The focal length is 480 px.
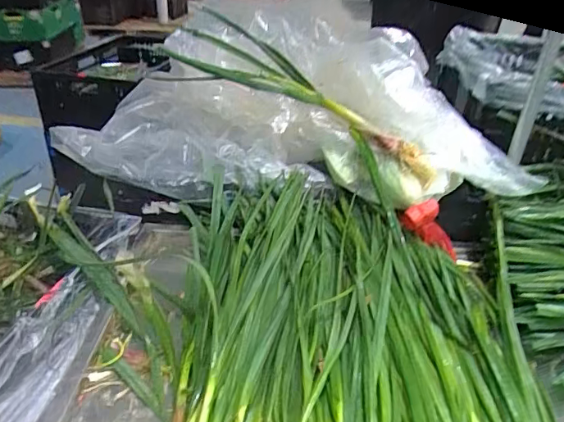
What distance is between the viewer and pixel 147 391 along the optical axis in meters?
0.528

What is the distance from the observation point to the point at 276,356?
50.2 centimetres

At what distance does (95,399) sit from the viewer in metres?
0.520

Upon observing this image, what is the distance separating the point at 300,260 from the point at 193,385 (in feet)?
0.670

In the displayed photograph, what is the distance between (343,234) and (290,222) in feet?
0.254

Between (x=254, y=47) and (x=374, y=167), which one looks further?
(x=254, y=47)

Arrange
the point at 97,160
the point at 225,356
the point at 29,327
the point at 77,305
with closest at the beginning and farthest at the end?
the point at 225,356, the point at 29,327, the point at 77,305, the point at 97,160

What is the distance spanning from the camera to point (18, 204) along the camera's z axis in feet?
2.674

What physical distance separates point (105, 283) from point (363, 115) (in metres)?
0.428

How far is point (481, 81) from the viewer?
82.5cm

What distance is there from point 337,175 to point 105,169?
365mm

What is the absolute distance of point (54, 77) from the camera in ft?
5.624

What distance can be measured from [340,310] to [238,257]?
5.96 inches

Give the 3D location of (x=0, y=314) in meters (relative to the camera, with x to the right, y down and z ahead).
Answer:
(-0.396, 0.145, 0.675)

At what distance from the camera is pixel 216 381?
1.563 ft

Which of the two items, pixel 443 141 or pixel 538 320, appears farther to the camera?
pixel 443 141

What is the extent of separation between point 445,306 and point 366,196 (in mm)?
204

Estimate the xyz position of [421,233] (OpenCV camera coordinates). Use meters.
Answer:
(0.201, 0.033, 0.693)

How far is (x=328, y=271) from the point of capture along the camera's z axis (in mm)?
625

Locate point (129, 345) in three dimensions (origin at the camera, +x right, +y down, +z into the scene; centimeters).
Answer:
(-18.5, 16.2, 58.0)

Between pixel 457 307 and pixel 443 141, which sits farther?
pixel 443 141

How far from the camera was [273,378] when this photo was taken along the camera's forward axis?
1.583 feet

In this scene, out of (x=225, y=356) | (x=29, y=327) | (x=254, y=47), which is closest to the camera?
(x=225, y=356)
